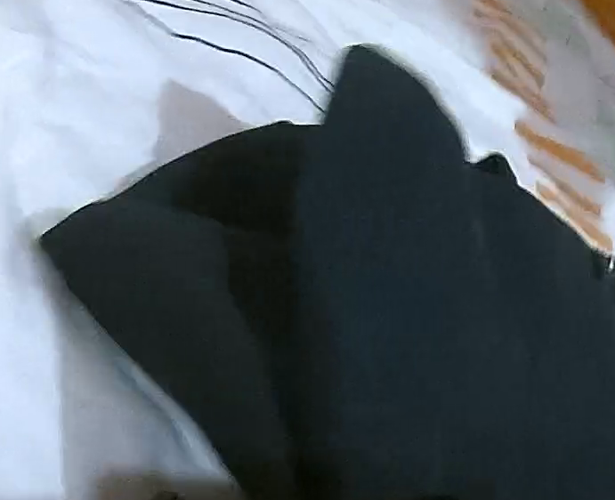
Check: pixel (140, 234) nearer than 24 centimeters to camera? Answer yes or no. Yes.
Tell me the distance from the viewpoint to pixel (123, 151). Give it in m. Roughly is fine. 0.19
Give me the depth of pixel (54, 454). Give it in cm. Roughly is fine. 13
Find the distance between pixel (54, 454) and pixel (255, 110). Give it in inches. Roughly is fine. 6
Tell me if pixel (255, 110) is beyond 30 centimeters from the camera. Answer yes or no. No.
